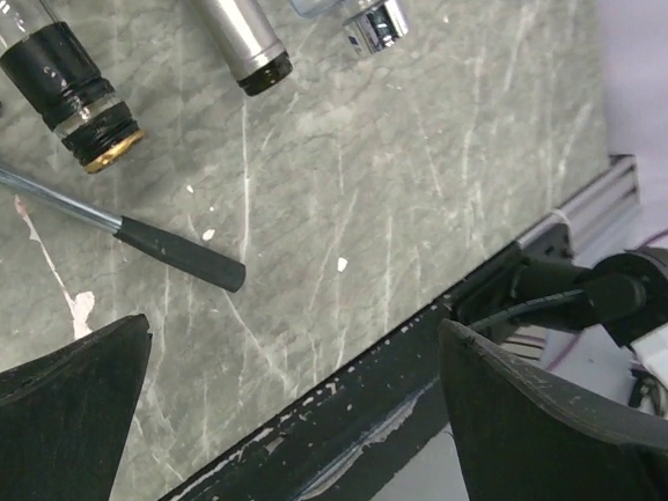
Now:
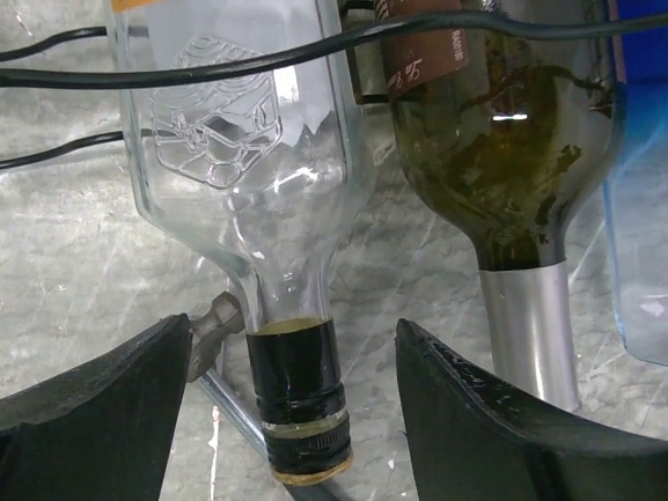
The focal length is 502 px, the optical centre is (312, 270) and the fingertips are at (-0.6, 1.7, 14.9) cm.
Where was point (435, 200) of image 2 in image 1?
out of view
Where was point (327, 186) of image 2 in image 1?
out of view
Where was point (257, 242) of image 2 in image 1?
out of view
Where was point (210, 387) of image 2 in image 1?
out of view
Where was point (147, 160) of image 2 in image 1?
out of view
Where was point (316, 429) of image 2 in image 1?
[101, 112]
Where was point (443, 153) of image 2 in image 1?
out of view
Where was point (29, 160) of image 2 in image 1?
out of view
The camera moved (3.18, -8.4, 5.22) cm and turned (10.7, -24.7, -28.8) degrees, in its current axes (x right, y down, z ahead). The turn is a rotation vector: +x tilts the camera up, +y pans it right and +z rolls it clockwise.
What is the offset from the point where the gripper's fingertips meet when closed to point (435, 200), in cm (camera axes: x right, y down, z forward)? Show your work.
Same point in image 1: out of view, so can't triangulate
Estimated depth ≈ 17.1 cm
Right of the camera = (x - centre x) × depth / focal length = (435 - 312) × 17.1 / 502 = 4.2 cm
Down from the camera = (y - centre y) × depth / focal length = (200 - 270) × 17.1 / 502 = -2.4 cm
From the fingertips = (right, down, depth) - fingertips = (4.2, -2.4, 17.1) - (-0.6, 1.7, 14.9) = (4.8, -4.1, 2.2) cm
Between the fingers? no
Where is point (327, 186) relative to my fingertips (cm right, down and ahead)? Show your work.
Same point in image 1: out of view, so can't triangulate
Estimated depth ≈ 14.0 cm
Right of the camera = (x - centre x) × depth / focal length = (327 - 312) × 14.0 / 502 = 0.4 cm
Down from the camera = (y - centre y) × depth / focal length = (186 - 270) × 14.0 / 502 = -2.3 cm
From the fingertips = (right, down, depth) - fingertips = (0.4, -2.3, 14.0) - (-0.6, 1.7, 14.9) = (1.0, -4.0, -0.9) cm
Between the fingers? no
